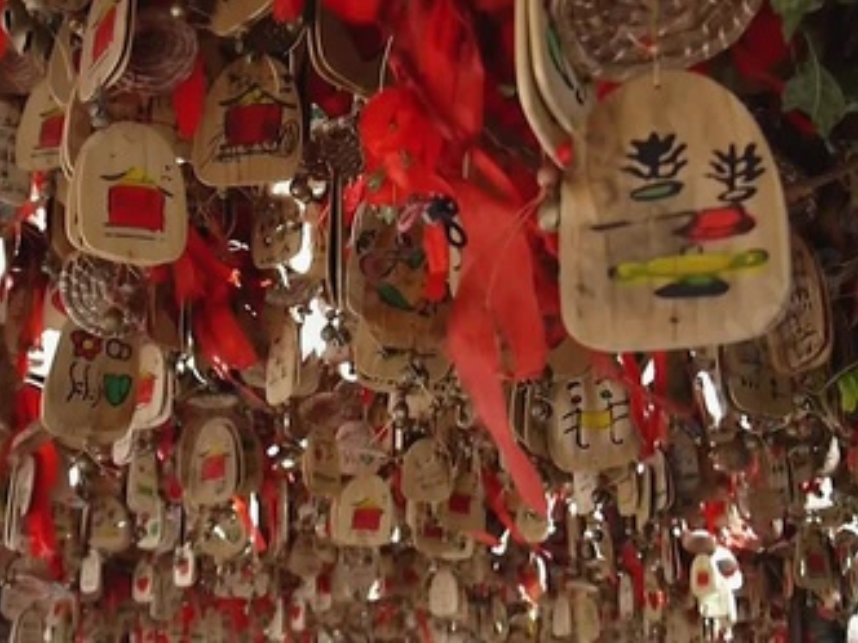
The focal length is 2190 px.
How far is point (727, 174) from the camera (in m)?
0.810
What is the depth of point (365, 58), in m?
1.072
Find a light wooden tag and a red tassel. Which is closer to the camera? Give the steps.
Light wooden tag: pixel (673, 220), depth ≈ 80.7 cm
Red tassel: pixel (189, 102), depth ≈ 113.1 cm
Depths: 80.7 < 113.1
Closer: light wooden tag
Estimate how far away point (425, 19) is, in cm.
97.1
